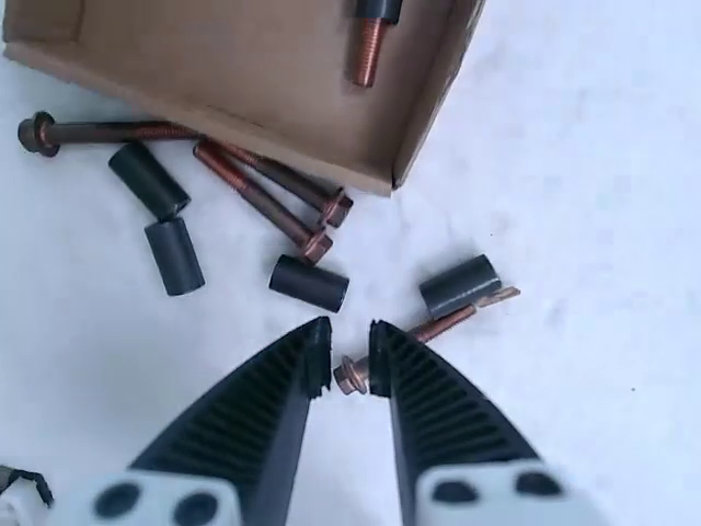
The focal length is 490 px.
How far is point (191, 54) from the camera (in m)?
0.206
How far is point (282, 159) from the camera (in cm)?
18.4
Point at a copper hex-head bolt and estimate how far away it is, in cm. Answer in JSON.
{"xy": [334, 205], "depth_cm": 21.3}
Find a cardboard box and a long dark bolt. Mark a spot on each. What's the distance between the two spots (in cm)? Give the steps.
Cardboard box: pixel (246, 71), depth: about 20.7 cm
Long dark bolt: pixel (314, 243), depth: about 21.5 cm
Gap across the image: about 7.7 cm
Depth gap = 21.5 - 20.7 = 0.8 cm
Straight-line distance = sqrt(gap across the image^2 + depth gap^2) = sqrt(7.7^2 + 0.8^2) = 7.7 cm
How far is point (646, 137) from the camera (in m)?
0.213
